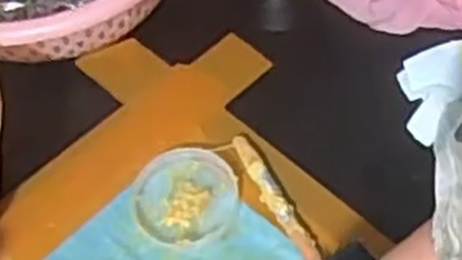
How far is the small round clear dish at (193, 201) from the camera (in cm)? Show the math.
Opposite edges: (133, 195), (239, 195)
Real size ≈ 6.6 cm
Size in pixels = 239 − 133 = 106 px
Focal length ≈ 870 px
Distance = focal length × real size ÷ size in pixels = 870 × 6.6 ÷ 106 = 54.2 cm
